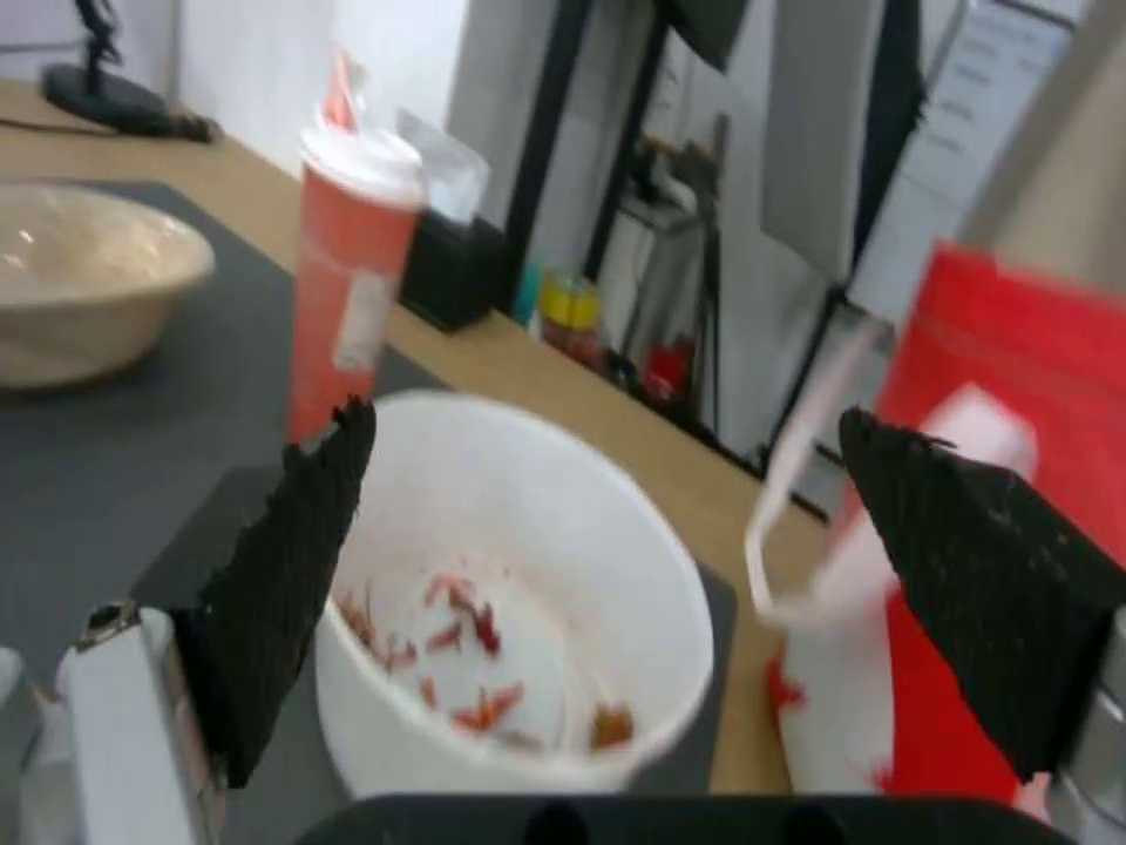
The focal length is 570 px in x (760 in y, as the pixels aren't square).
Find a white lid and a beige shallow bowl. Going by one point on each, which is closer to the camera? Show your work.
White lid: at (373, 166), depth ≈ 36.1 cm
Beige shallow bowl: at (95, 265), depth ≈ 45.2 cm
Compare the depths: 36.1 < 45.2
Closer to the camera: white lid
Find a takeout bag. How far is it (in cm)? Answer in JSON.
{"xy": [1010, 359], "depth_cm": 19.4}
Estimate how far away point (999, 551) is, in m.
0.085
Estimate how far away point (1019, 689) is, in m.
0.082
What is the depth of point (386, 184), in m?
0.364
